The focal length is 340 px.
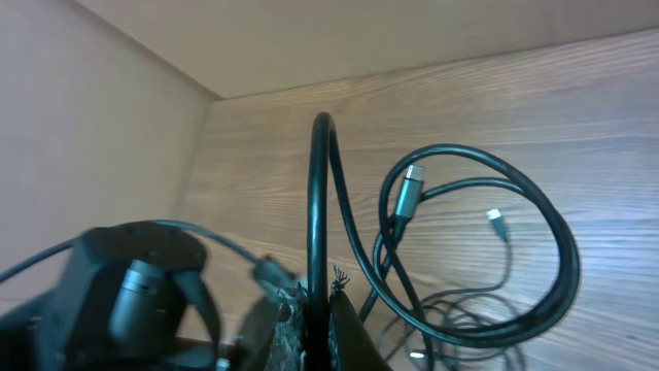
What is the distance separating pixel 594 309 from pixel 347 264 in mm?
346

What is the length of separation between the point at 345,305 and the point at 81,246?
0.17 meters

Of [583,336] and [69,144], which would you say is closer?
[583,336]

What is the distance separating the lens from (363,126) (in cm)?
66.6

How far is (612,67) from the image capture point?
1.492 feet

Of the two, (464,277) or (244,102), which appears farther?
(244,102)

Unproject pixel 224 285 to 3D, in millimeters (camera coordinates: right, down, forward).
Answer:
(-230, 231, 755)

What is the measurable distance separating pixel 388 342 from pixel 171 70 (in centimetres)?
87.0

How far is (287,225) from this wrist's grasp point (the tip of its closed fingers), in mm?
615

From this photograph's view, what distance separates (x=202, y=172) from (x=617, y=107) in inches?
35.20

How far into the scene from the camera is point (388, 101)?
65.1 centimetres

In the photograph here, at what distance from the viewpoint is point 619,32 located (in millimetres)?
460

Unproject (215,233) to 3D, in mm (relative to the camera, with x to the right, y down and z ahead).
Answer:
(-274, 123, 826)

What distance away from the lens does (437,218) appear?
529 millimetres

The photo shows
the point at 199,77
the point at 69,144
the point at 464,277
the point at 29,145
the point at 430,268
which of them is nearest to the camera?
the point at 464,277

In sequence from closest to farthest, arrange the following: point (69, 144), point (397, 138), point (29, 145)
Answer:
point (397, 138), point (29, 145), point (69, 144)

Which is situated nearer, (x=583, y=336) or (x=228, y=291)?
(x=583, y=336)

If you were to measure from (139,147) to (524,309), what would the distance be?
902 mm

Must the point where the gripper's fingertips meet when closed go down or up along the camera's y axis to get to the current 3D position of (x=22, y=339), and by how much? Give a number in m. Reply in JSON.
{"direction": "down", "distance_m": 0.057}

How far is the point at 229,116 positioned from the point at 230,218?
309mm

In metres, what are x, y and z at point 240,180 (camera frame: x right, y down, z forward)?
(-0.215, -0.007, 0.835)

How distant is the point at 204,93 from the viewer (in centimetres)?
100.6

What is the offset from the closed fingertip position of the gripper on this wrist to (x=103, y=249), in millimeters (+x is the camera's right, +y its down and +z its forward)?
(-118, 0, 80)

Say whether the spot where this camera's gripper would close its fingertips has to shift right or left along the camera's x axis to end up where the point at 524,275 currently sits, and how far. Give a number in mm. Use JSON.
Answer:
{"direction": "right", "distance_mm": 264}

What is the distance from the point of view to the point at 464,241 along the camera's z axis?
1.628 ft

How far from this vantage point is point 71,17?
72.8 centimetres

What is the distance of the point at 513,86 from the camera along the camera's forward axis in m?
0.52
